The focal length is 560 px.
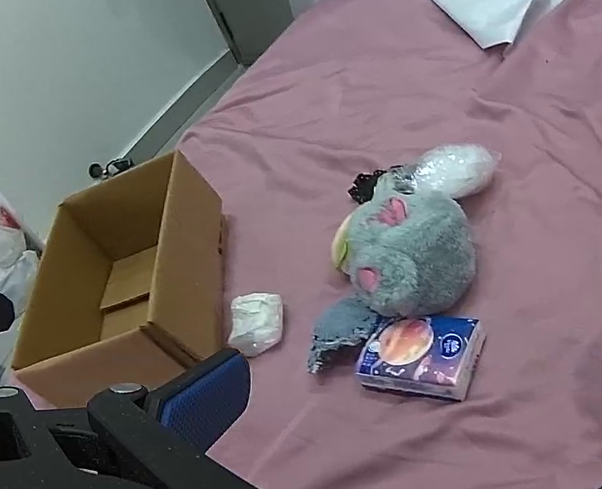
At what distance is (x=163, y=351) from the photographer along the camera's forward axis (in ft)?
1.28

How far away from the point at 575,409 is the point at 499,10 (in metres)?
0.48

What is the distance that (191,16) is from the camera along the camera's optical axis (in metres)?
1.76

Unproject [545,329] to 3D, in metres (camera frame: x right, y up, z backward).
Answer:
(0.151, -0.055, -0.329)

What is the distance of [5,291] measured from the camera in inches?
56.66

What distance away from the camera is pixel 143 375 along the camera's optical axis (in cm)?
41.0

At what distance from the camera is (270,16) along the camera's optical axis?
66.72 inches

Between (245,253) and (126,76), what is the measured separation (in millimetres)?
1318

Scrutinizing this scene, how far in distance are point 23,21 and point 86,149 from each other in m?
0.43

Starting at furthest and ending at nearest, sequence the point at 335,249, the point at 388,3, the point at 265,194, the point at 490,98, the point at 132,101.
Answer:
the point at 132,101
the point at 388,3
the point at 265,194
the point at 490,98
the point at 335,249

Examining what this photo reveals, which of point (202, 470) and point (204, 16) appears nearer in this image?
point (202, 470)

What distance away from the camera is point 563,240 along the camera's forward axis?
36.4 cm

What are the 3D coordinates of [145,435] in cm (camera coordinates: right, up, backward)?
(-2.4, -2.8, -7.9)

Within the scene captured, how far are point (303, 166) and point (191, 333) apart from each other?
0.720ft

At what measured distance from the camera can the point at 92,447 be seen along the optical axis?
0.09m

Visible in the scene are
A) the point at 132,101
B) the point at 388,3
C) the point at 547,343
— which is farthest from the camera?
the point at 132,101

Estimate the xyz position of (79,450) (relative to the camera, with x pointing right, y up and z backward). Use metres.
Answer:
(-0.039, -0.034, -0.087)

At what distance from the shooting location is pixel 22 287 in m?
1.47

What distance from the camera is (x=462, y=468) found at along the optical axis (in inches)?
11.84

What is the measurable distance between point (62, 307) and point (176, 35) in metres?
1.44

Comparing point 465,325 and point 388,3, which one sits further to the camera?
point 388,3

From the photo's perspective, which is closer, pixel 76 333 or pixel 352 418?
pixel 352 418

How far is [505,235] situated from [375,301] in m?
0.12
